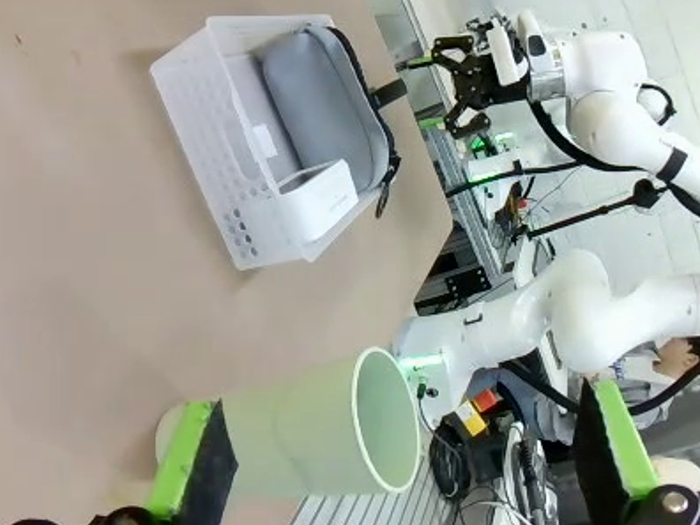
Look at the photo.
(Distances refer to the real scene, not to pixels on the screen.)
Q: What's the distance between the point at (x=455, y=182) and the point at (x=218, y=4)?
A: Around 168.2 centimeters.
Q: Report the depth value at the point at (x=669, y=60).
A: Around 309.5 centimeters.
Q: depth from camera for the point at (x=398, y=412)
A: Around 40.9 centimeters.
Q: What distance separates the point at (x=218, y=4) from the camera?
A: Around 64.1 centimeters.
